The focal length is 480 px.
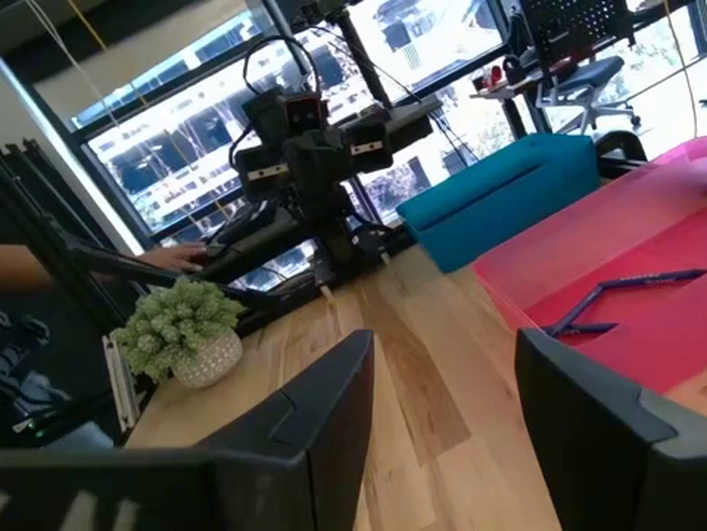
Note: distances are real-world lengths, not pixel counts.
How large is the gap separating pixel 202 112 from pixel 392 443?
3.511 metres

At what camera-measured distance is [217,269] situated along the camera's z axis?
1119 millimetres

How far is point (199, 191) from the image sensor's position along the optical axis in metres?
3.625

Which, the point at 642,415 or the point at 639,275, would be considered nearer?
the point at 642,415

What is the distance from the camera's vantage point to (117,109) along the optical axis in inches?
133.51

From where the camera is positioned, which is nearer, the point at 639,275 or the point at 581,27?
the point at 639,275

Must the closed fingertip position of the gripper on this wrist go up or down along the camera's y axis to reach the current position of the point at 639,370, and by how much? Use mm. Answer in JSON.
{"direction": "down", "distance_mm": 45}

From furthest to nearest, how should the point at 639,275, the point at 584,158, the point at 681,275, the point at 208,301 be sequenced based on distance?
the point at 208,301 > the point at 584,158 > the point at 639,275 > the point at 681,275

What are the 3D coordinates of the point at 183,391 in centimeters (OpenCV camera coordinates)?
(-24.0, 18.0, 70.9)

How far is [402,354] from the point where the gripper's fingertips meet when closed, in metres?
0.389

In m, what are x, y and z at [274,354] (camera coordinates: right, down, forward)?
(-0.104, 0.120, 0.658)

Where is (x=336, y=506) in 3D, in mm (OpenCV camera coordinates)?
(-2, 36, 73)

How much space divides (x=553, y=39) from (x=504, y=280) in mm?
2116

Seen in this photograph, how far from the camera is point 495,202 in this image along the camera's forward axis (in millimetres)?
582

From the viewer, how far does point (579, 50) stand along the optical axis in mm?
2163

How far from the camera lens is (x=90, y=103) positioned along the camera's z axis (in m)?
3.359

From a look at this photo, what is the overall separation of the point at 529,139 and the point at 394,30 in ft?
9.821

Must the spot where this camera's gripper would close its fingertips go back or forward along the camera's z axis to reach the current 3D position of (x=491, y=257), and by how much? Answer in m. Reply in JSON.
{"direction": "forward", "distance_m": 0.323}

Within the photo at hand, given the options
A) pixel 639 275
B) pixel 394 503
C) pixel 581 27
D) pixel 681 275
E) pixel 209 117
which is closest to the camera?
pixel 394 503

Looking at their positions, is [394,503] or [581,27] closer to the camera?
[394,503]

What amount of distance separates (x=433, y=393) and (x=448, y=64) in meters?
3.467

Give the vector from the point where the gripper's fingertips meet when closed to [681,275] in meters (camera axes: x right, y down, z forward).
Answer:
(0.241, -0.011, 0.250)

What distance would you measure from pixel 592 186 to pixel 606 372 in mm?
589

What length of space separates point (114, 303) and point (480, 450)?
633 millimetres

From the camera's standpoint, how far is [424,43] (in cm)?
338.6

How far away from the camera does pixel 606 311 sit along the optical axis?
37.7 cm

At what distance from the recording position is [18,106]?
3090mm
